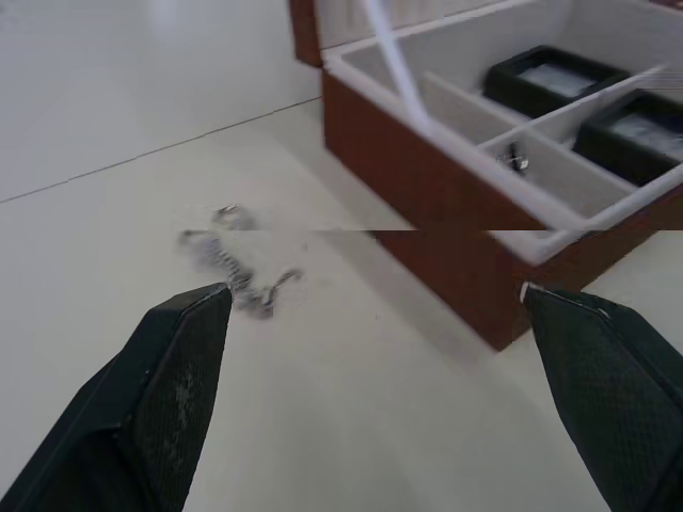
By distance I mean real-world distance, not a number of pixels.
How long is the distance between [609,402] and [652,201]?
121 millimetres

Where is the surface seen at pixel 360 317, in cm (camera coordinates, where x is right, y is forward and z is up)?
(0.9, 18.7, -2.7)

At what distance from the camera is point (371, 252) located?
0.211 m

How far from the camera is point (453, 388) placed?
0.537 ft

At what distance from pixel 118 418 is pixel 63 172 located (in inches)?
10.22

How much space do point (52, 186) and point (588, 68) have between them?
362mm

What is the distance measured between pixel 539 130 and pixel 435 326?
134 millimetres

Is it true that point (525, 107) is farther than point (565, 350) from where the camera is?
Yes

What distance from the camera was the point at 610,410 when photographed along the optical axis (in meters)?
0.069

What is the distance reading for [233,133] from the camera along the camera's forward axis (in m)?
0.282

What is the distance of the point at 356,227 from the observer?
0.728ft

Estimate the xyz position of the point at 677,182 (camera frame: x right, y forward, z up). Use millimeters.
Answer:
(130, 161, 29)

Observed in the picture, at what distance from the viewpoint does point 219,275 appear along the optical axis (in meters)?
0.203

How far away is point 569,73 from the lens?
0.301 m

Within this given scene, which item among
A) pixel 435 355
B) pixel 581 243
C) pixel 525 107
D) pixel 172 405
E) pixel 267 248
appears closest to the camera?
pixel 172 405

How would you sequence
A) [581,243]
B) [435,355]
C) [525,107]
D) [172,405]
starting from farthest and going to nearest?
[525,107], [435,355], [581,243], [172,405]

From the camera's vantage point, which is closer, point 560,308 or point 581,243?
point 560,308

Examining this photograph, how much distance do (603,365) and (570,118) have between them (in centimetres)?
22.2

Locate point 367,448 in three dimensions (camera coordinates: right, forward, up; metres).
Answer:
(0.010, 0.149, -0.068)

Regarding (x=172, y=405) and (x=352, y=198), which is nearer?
(x=172, y=405)

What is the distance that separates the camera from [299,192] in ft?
0.791

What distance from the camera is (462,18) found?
26.5 cm

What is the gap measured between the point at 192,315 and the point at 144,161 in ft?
0.731
